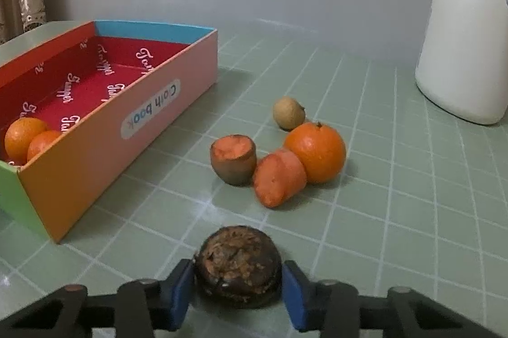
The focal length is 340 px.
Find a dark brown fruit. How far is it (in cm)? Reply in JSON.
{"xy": [237, 261], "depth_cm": 13.6}
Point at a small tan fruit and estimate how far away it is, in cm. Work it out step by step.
Location: (290, 113)
Edges: (277, 124), (298, 103)
Size in the image = sqrt((298 - 277)^2 + (124 - 103)^2) = 30 px
True size ≈ 2.5 cm
Depth = focal length * true size / size in the image = 340 * 2.5 / 30 = 28.3 cm
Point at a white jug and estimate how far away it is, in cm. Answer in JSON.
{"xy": [480, 28], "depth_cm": 25.0}
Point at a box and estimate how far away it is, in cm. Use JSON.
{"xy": [109, 85], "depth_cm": 33.5}
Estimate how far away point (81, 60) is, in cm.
35.1
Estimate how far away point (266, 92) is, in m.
0.33
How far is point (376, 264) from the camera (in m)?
0.18
